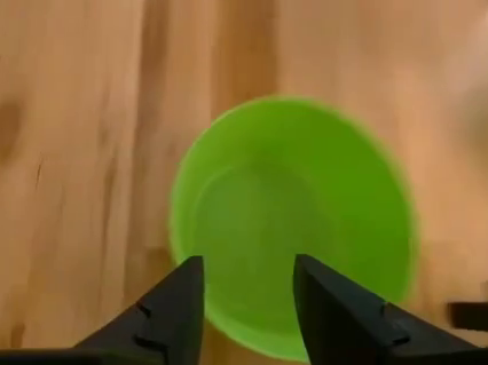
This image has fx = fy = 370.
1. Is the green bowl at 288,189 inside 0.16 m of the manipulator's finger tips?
yep
